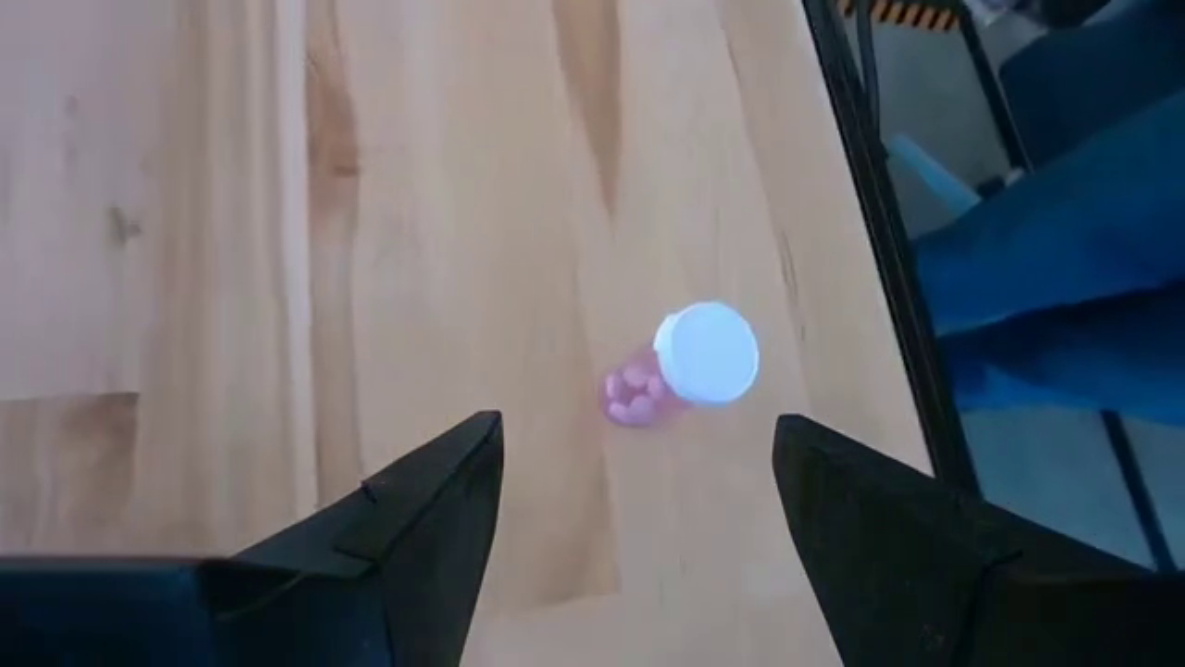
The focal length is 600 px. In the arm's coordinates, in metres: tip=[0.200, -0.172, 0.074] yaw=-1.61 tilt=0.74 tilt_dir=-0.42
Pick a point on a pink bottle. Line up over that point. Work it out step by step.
Pink bottle: at (686, 364)
Spot straight below the gripper: (533, 487)
Offset right in the picture: about 0.022 m
Offset up in the picture: about 0.025 m
Picture right, in the arm's axes = (cos(yaw), sin(yaw)) = (cos(-1.61), sin(-1.61)) = (-0.039, -0.999)
Picture up, in the arm's axes = (-sin(yaw), cos(yaw)) = (0.999, -0.039)
Move = offset right * picture right + offset up * picture up = 0.022 * (-0.039, -0.999) + 0.025 * (0.999, -0.039) = (0.024, -0.023) m
Goal = tip + move = (0.200, -0.172) + (0.024, -0.023) = (0.224, -0.195) m
Length of the move = sqrt(0.024^2 + (-0.023)^2) = 0.033 m
Lined up before the move (within 0.02 m)? 0.033 >= 0.02, so no
